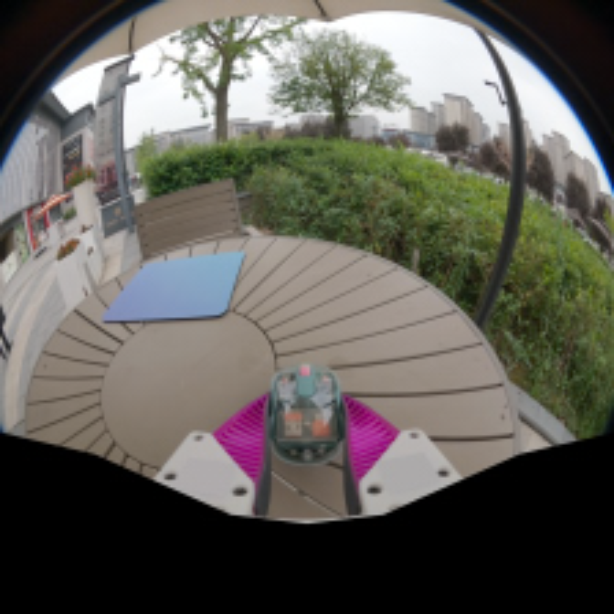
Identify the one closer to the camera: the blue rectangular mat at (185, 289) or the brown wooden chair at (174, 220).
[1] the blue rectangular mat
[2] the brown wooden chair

1

